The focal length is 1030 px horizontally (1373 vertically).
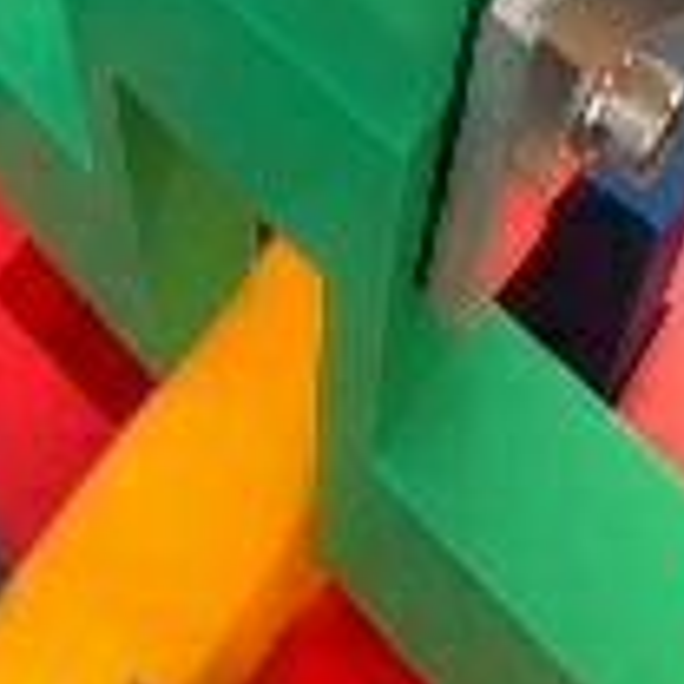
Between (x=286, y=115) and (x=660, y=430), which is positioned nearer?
(x=286, y=115)

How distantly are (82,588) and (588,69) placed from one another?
126mm

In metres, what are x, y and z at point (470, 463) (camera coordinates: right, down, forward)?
(0.020, 0.014, 0.167)

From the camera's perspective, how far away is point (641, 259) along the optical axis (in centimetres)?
20.2

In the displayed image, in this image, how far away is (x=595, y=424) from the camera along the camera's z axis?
0.17 metres

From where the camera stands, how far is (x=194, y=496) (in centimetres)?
20.1

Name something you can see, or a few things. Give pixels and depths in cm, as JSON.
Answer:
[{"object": "yellow bar", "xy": [128, 654], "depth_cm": 18.8}, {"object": "blue block", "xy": [614, 246], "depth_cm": 20.5}]

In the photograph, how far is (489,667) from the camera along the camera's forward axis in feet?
0.57

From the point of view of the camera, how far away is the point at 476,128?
0.12 metres

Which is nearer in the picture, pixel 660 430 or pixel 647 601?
pixel 647 601

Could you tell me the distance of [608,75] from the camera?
110mm

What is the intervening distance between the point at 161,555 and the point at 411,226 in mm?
89

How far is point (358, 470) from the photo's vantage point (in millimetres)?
170

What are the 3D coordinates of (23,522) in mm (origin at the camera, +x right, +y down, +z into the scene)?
(-72, 31, 227)

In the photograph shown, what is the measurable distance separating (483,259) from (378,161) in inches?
0.71

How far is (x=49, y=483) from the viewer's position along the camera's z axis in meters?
0.23

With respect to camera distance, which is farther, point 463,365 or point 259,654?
point 259,654
